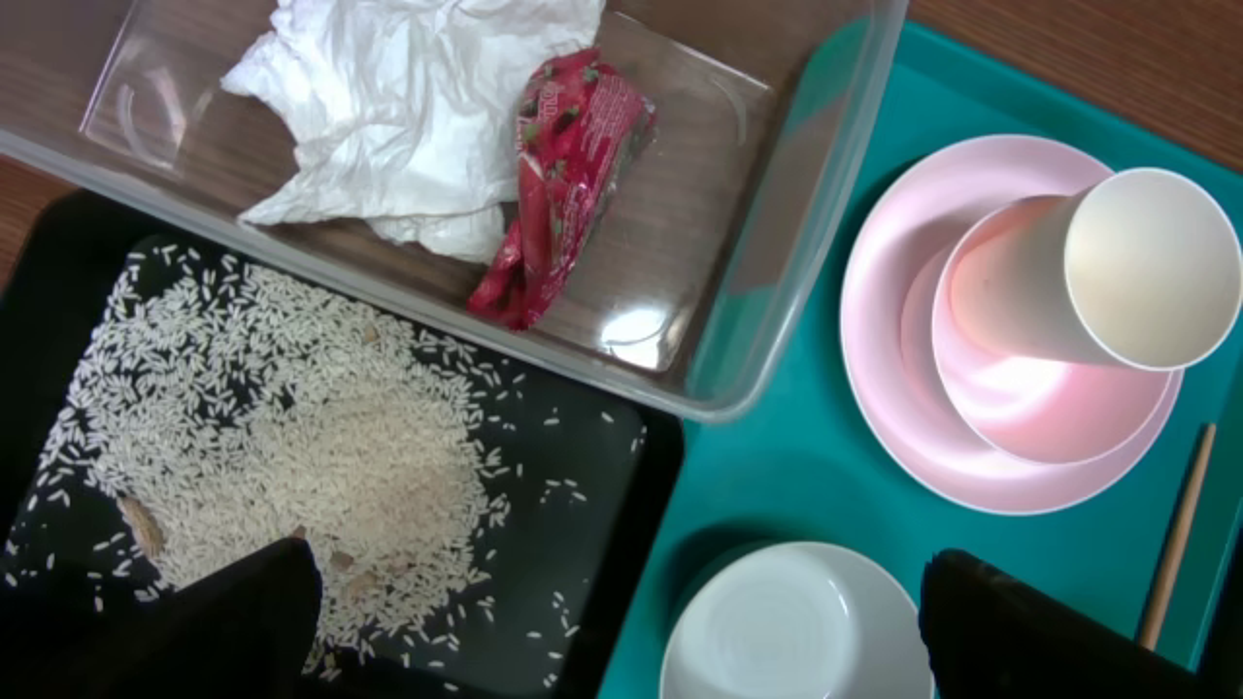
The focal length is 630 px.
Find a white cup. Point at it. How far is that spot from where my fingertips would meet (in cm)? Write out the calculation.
Where the fingertips would meet: pixel (617, 574), depth ≈ 9.5 cm
White cup: pixel (1102, 284), depth ≈ 26.3 cm
Ahead = object depth − fingertip depth = 26.3 − 9.5 = 16.8 cm
Right of the fingertips ≈ 20.3 cm
Down from the fingertips ≈ -6.2 cm
Straight-line distance = √(ahead² + right² + down²) = √(16.8² + 20.3² + (-6.2)²) = 27.1 cm
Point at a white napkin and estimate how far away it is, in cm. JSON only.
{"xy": [391, 76], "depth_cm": 26.0}
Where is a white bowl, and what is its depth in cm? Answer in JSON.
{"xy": [797, 630], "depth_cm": 30.8}
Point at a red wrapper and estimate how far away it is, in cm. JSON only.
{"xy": [585, 115], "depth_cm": 26.1}
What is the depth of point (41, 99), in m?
0.275
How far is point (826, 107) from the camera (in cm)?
25.3
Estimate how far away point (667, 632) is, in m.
0.304
